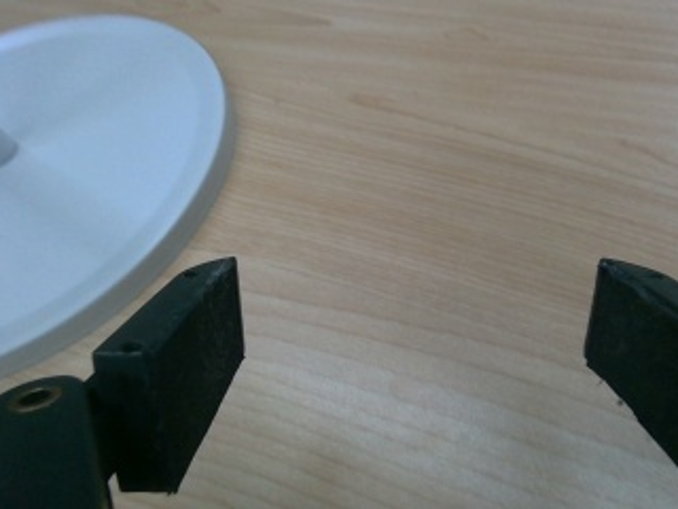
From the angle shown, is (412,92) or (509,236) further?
(412,92)

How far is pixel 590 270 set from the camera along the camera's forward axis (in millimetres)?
149

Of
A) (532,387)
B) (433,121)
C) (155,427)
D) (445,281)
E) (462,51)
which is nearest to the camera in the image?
(155,427)

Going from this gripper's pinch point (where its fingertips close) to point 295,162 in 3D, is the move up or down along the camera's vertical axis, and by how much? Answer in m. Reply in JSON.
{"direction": "up", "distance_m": 0.046}

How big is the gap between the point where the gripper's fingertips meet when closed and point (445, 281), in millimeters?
50

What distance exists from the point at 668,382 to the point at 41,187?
22.6cm

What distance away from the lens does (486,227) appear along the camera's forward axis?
165 millimetres

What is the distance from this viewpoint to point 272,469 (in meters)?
0.137

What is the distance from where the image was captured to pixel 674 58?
192 millimetres

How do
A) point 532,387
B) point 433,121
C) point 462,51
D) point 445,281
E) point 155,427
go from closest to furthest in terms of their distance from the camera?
point 155,427 → point 532,387 → point 445,281 → point 433,121 → point 462,51

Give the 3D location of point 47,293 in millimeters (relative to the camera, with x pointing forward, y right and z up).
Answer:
(173, -104, -14)

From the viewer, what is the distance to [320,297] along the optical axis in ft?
0.534

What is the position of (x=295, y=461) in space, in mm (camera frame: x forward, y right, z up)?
(137, -12, -61)

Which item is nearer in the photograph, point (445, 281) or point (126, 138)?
point (445, 281)

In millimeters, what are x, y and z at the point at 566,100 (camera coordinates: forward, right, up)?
(190, 98, 66)

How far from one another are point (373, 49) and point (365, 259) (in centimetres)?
12.1

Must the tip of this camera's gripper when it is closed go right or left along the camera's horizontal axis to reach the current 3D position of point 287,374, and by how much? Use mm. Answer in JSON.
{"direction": "left", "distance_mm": 34}

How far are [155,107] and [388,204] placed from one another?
119mm

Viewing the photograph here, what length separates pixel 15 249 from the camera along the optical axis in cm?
18.6

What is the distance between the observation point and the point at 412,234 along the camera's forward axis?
0.170 m

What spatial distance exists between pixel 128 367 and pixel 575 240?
0.146m

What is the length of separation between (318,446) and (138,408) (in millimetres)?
82

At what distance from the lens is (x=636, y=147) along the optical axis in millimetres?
171

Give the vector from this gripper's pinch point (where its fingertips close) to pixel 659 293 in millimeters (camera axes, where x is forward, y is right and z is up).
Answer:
(-36, 38, 0)

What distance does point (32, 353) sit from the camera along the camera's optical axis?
0.167m

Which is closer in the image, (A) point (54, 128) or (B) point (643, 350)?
(B) point (643, 350)

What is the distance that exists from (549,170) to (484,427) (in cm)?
10.1
